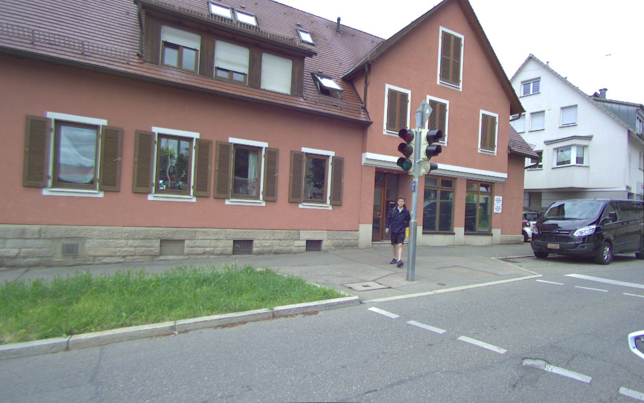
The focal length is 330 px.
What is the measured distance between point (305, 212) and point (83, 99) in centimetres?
629

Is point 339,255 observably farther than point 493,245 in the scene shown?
No

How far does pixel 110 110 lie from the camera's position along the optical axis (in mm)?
7980

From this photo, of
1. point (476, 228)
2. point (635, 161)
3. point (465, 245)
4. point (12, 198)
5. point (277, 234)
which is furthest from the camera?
point (635, 161)

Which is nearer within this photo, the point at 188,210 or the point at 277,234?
the point at 188,210

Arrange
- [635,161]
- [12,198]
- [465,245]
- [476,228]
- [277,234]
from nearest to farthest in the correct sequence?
[12,198] < [277,234] < [465,245] < [476,228] < [635,161]

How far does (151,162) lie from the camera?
8.44 m

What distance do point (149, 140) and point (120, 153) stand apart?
2.39 feet

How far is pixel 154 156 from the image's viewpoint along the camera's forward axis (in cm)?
859

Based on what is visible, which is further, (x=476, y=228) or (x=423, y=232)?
(x=476, y=228)

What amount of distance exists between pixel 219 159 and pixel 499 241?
1219 cm

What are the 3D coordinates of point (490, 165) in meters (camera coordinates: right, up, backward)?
(7.10, 1.58, -14.10)

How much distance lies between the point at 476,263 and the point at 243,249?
6.37 meters

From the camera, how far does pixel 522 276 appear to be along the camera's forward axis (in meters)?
7.09

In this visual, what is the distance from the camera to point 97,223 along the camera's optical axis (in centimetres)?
784

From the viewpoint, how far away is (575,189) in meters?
22.4

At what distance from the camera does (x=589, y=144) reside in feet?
71.4

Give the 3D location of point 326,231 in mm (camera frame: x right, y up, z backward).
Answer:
(59, -848, -10694)

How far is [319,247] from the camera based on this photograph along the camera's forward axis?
10624 millimetres

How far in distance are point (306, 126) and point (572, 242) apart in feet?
28.4

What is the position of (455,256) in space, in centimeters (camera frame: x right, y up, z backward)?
(379, -145, -951)

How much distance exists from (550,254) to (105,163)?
13.6m

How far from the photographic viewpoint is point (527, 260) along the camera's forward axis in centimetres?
964
